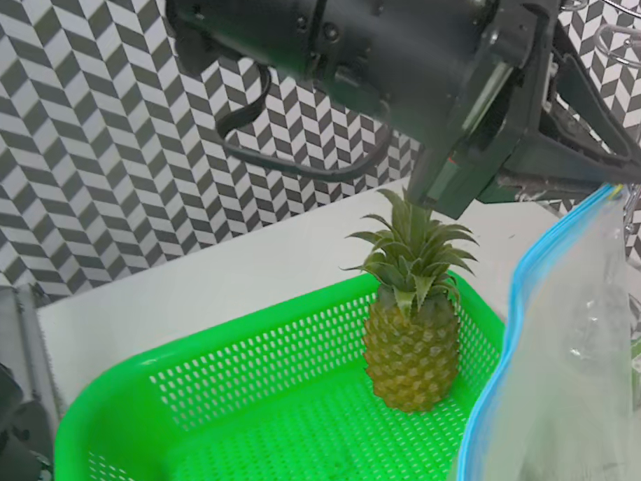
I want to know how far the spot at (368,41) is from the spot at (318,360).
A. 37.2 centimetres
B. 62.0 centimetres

A

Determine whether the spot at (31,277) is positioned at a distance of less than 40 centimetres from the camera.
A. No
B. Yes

A

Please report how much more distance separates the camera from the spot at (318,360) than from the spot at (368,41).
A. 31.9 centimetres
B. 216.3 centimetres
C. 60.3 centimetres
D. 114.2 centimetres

A

